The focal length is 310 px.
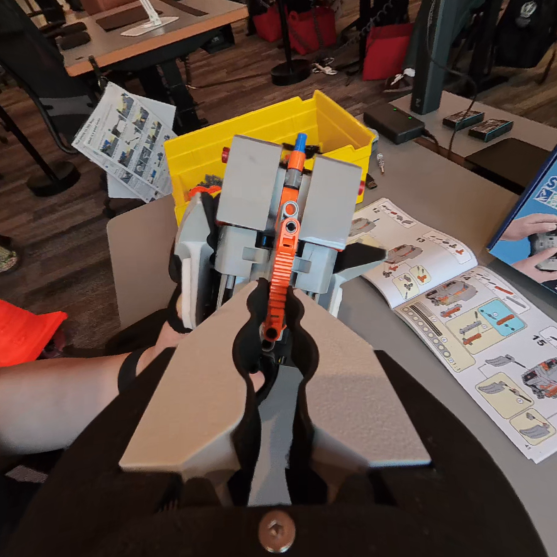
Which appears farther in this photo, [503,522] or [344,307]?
[344,307]

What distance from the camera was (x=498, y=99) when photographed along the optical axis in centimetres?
212.1

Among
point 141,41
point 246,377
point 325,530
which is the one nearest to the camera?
point 325,530

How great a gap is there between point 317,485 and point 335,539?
0.820 feet

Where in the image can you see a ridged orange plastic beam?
(282, 285)

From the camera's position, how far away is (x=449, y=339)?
1.036ft

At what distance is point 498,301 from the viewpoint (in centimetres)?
33.6

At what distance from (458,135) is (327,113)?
24.4 cm

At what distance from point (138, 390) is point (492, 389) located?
31.8 centimetres

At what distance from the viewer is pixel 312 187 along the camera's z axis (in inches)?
6.31

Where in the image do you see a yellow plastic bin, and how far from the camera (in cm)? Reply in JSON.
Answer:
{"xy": [332, 132], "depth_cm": 55.3}

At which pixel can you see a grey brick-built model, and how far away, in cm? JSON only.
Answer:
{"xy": [272, 221], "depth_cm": 16.4}

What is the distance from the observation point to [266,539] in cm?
4.6

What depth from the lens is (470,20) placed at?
232.4 centimetres

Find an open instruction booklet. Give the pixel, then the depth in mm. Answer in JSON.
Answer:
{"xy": [493, 329], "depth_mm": 317}

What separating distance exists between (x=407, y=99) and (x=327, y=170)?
707 millimetres

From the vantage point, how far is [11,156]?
3.191m

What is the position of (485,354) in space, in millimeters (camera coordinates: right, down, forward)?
(207, 78, 301)

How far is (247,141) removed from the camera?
0.163m

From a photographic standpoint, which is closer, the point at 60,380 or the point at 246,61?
the point at 60,380

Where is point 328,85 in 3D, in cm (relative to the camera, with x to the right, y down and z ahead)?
(42.2, -159.7, 284.3)
